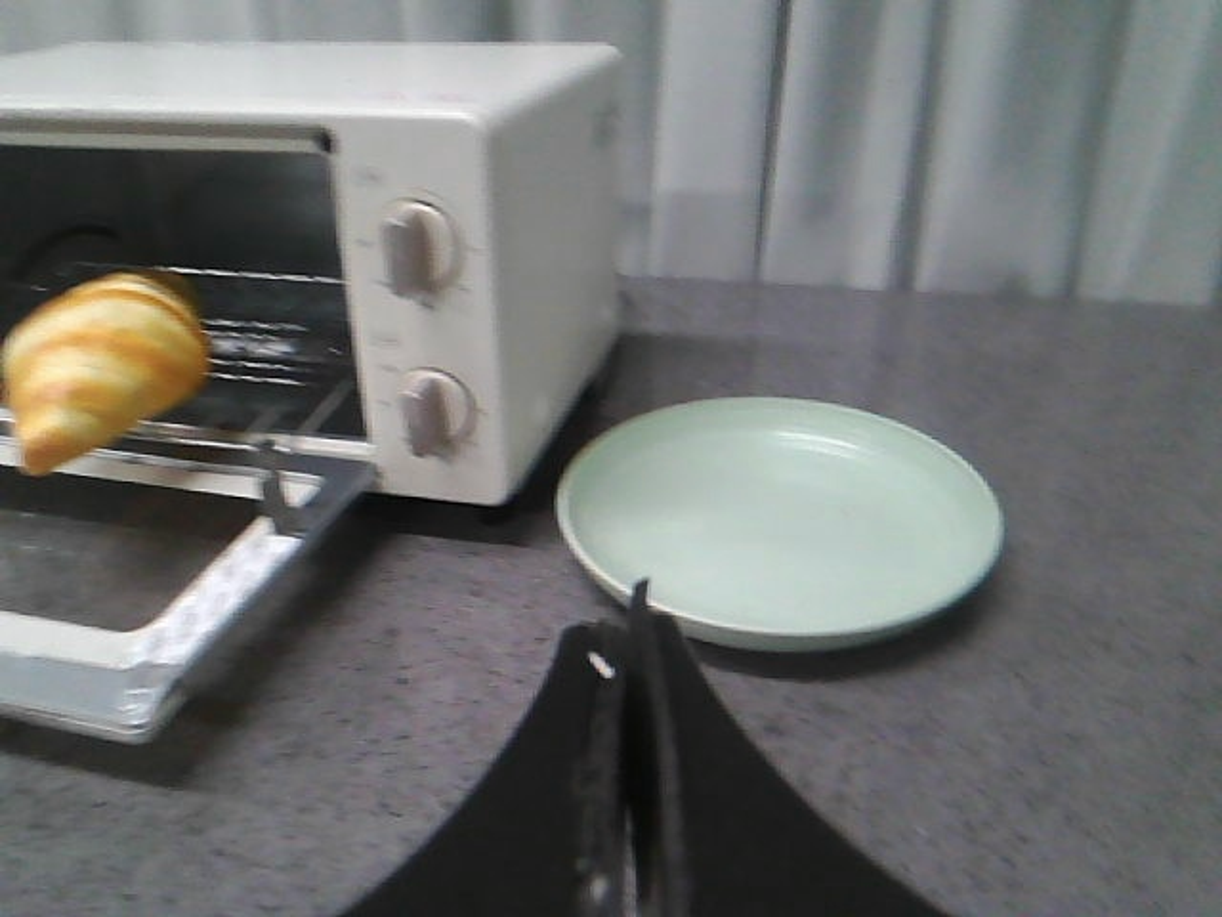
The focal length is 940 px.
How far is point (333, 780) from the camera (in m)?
0.332
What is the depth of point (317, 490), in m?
0.425
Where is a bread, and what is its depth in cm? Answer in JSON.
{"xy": [107, 354], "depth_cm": 39.1}
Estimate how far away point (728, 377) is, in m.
0.609
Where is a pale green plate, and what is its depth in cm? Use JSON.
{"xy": [787, 524], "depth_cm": 45.1}
